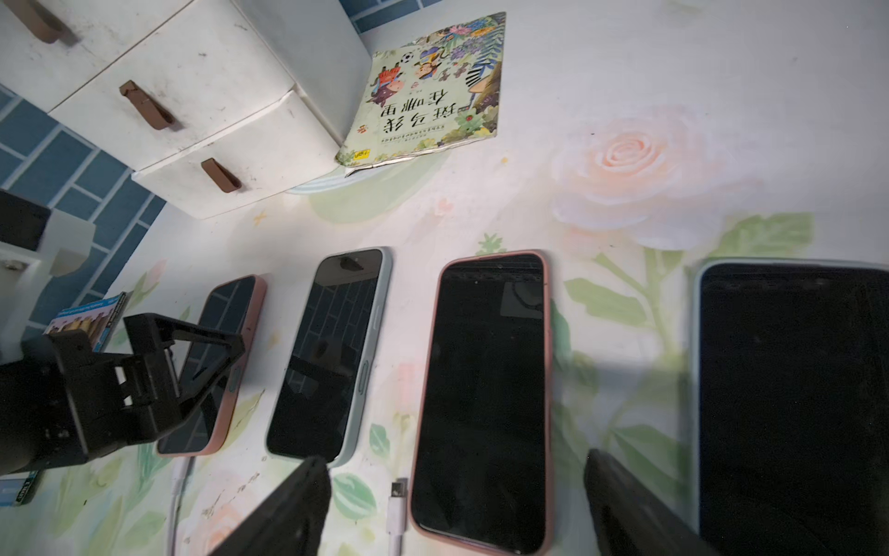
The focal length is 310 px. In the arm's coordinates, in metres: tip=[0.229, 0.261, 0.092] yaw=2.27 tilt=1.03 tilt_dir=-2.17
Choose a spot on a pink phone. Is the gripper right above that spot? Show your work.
Pink phone: at (480, 399)
Where the gripper would land: (511, 470)
Error right in the picture ≈ -0.014 m
Error up in the picture ≈ 0.033 m
Picture right, in the arm's axes = (cos(yaw), sin(yaw)) = (cos(2.27), sin(2.27)) = (-0.644, 0.765)
Picture up, in the arm's axes = (-sin(yaw), cos(yaw)) = (-0.765, -0.644)
Move = error right * picture right + error up * picture up = -0.014 * (-0.644, 0.765) + 0.033 * (-0.765, -0.644) = (-0.016, -0.032) m
New position = tip + move = (0.229, 0.261) + (-0.016, -0.032) = (0.213, 0.229) m
Length of the move = sqrt((-0.016)^2 + (-0.032)^2) = 0.036 m
Lined up (within 0.02 m)? 0.036 >= 0.02, so no
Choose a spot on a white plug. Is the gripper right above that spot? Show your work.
White plug: at (398, 491)
Where the gripper would land: (511, 470)
Error right in the picture ≈ -0.068 m
Error up in the picture ≈ -0.011 m
Picture right, in the arm's axes = (cos(yaw), sin(yaw)) = (cos(2.27), sin(2.27)) = (-0.644, 0.765)
Picture up, in the arm's axes = (-sin(yaw), cos(yaw)) = (-0.765, -0.644)
Move = error right * picture right + error up * picture up = -0.068 * (-0.644, 0.765) + (-0.011) * (-0.765, -0.644) = (0.052, -0.045) m
New position = tip + move = (0.229, 0.261) + (0.052, -0.045) = (0.281, 0.216) m
Length of the move = sqrt(0.052^2 + (-0.045)^2) = 0.069 m
Lined up (within 0.02 m)? 0.069 >= 0.02, so no
